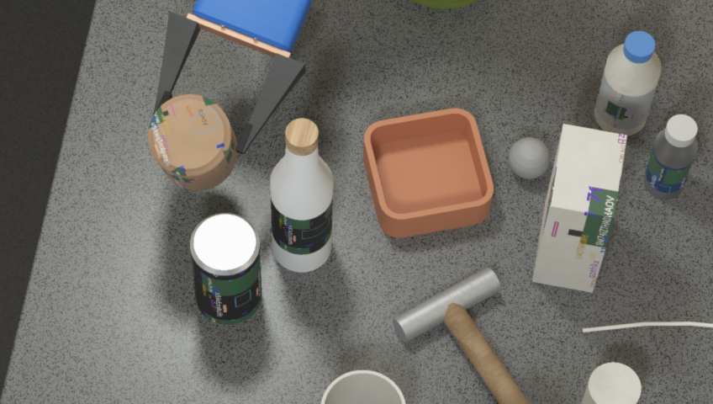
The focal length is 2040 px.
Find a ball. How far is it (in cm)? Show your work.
Location: (529, 158)
Edges: (514, 143), (543, 172)
Span in the image = √((543 − 514)² + (172 − 143)²) = 41 px
Real span ≈ 4.2 cm
Distance from the camera = focal length × real span ÷ span in the image = 2040 × 4.2 ÷ 41 = 209.0 cm
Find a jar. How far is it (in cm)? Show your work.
Location: (192, 142)
Edges: (160, 164), (227, 119)
Span in the image = √((227 − 160)² + (164 − 119)²) = 81 px
Real span ≈ 7.5 cm
Distance from the camera = focal length × real span ÷ span in the image = 2040 × 7.5 ÷ 81 = 188.9 cm
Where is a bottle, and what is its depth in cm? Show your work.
Location: (672, 158)
Edges: (653, 150), (692, 163)
Span in the image = √((692 − 653)² + (163 − 150)²) = 41 px
Real span ≈ 4.1 cm
Distance from the camera = focal length × real span ÷ span in the image = 2040 × 4.1 ÷ 41 = 204.0 cm
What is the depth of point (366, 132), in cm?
207.2
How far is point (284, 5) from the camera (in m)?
1.963
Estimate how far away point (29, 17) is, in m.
3.219
